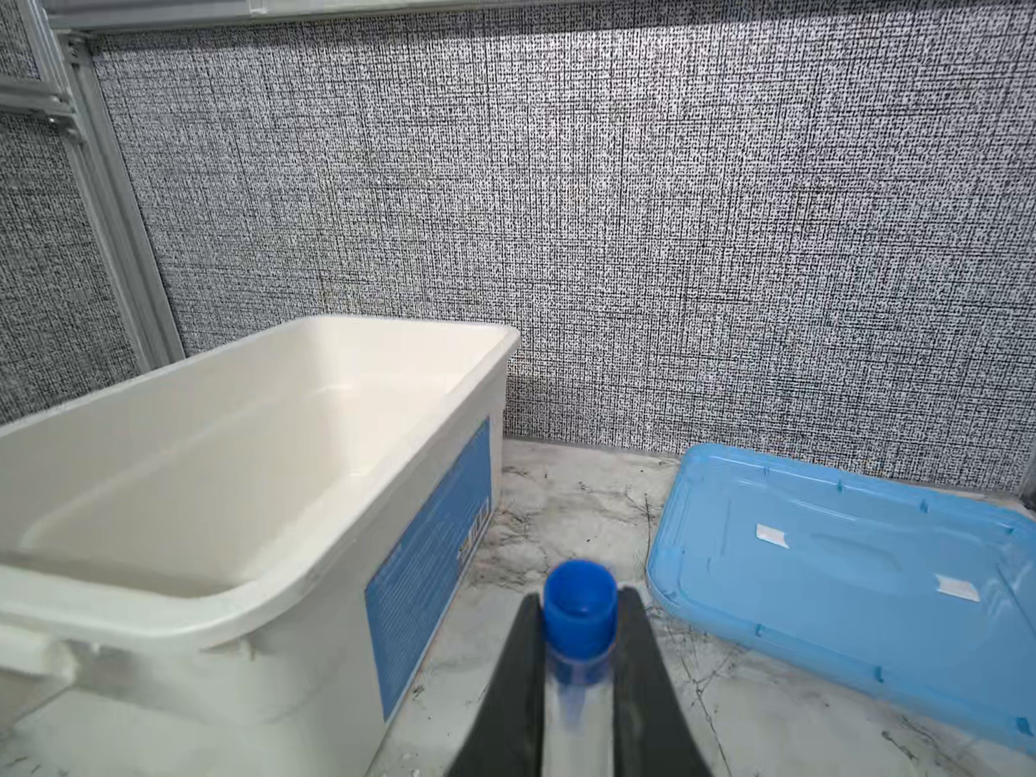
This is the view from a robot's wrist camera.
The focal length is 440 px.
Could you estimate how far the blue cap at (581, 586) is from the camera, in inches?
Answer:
3.6 in
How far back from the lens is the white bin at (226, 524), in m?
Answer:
0.355 m
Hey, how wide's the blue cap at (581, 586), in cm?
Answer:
1.4 cm
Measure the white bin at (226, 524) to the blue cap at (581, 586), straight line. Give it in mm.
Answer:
393 mm
